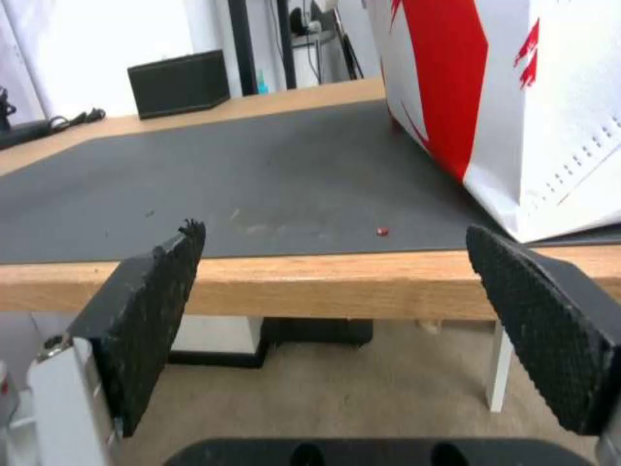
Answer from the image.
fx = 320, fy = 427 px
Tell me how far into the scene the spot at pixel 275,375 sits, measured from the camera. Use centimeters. About 118.7 centimeters
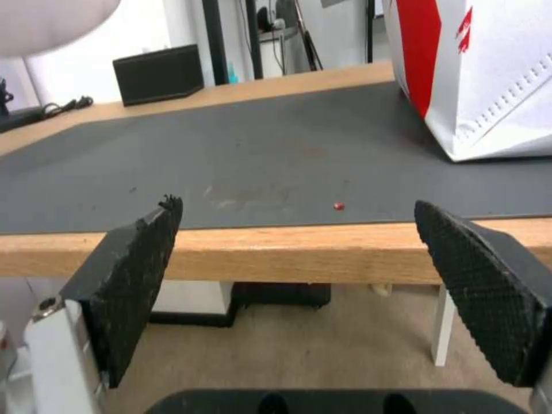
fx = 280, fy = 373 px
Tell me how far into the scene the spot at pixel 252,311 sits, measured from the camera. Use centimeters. About 127.0 centimeters
